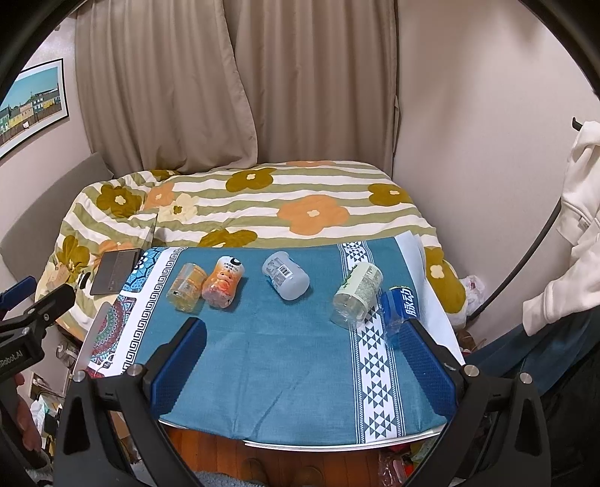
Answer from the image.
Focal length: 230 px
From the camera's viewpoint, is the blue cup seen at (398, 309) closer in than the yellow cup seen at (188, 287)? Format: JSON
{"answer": true}

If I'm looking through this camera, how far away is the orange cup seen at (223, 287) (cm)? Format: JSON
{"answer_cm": 38.5}

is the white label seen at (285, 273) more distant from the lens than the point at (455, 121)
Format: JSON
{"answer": false}

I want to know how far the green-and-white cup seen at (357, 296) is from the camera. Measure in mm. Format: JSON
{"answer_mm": 351}

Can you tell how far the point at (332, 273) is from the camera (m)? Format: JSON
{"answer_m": 0.469}

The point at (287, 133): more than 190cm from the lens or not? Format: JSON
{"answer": false}

